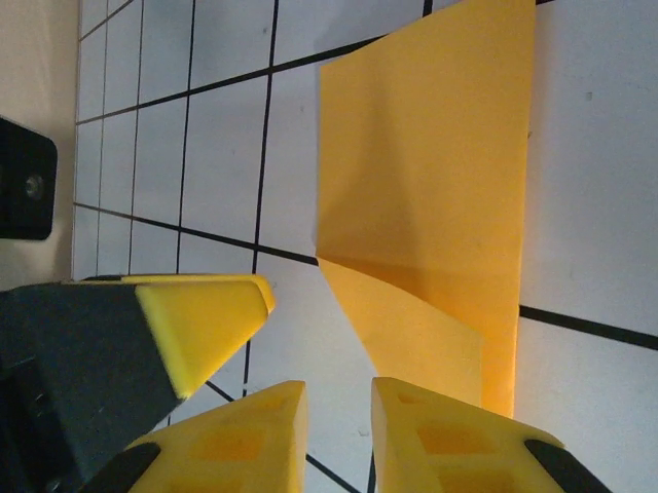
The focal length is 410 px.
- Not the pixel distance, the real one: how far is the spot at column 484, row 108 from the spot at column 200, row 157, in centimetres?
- about 20.3 centimetres
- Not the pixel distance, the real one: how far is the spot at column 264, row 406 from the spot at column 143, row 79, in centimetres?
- about 36.7 centimetres
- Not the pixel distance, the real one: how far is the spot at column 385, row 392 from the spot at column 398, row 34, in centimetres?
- about 14.5 centimetres
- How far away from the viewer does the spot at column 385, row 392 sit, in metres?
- about 0.080 metres
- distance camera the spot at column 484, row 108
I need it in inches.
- about 5.5 inches
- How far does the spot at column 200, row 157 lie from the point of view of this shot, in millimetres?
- about 283 millimetres
